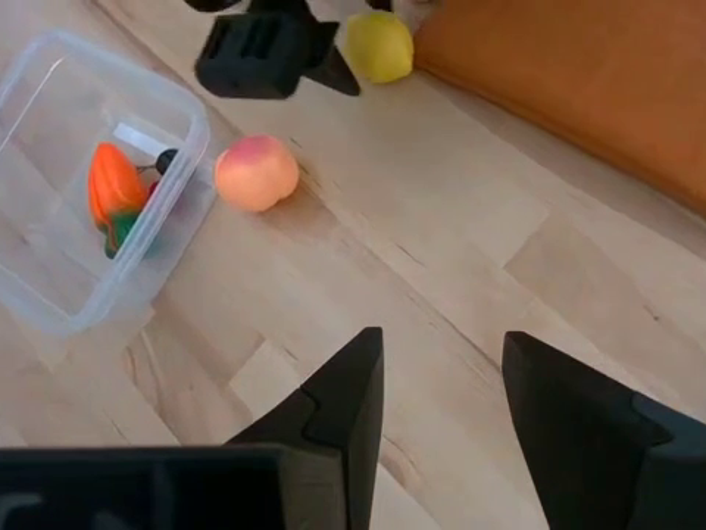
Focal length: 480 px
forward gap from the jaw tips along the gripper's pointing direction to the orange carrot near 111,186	226 millimetres.
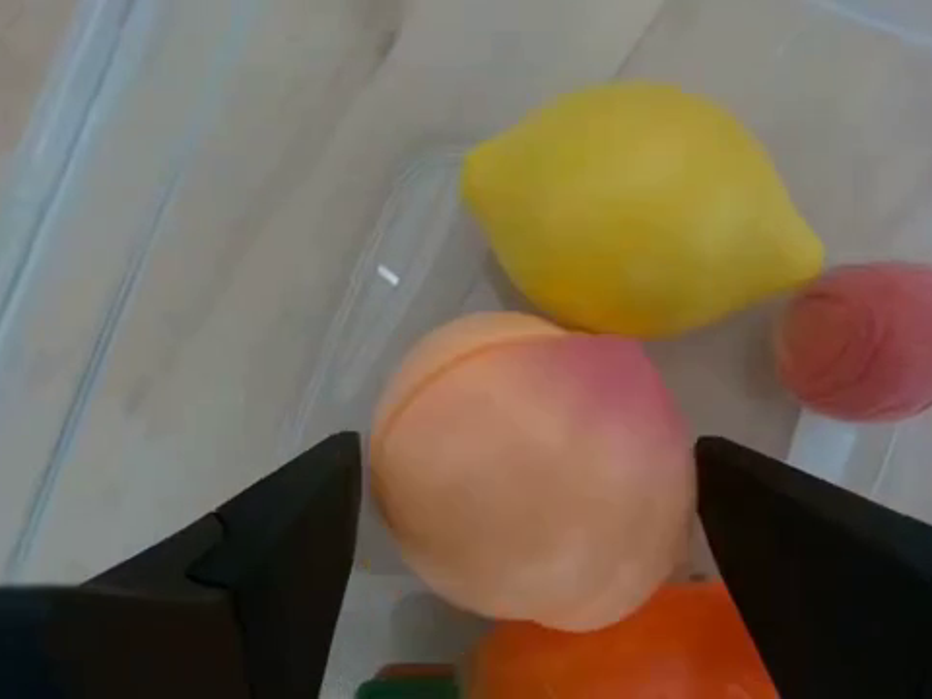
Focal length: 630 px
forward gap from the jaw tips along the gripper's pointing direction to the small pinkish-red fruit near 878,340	8 millimetres.
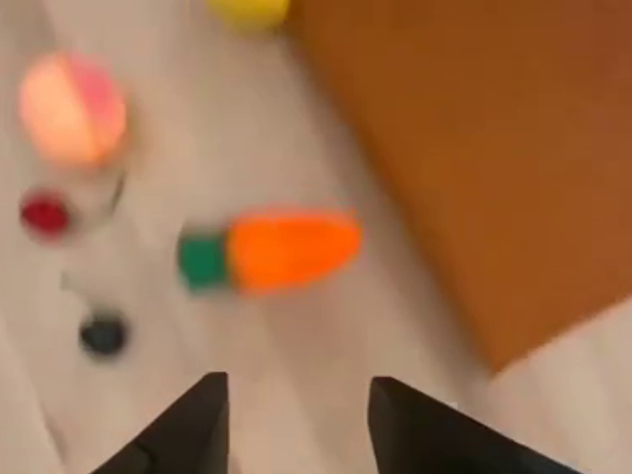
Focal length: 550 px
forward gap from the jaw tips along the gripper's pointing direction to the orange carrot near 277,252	168 millimetres.
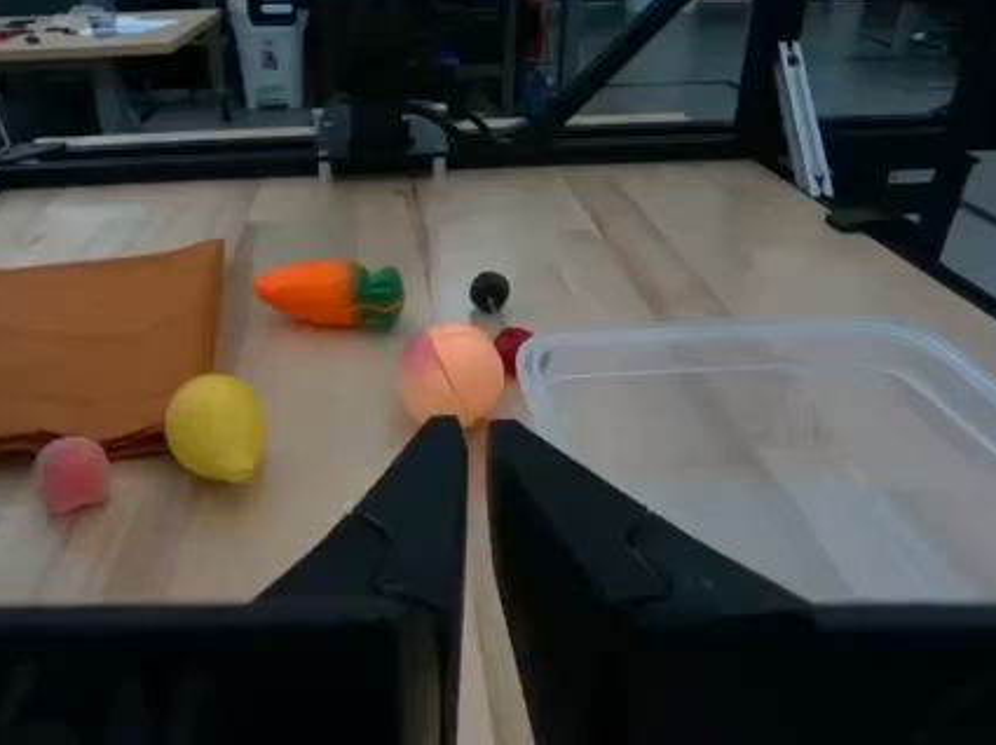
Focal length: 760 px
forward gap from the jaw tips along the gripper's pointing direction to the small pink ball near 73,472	186 millimetres.
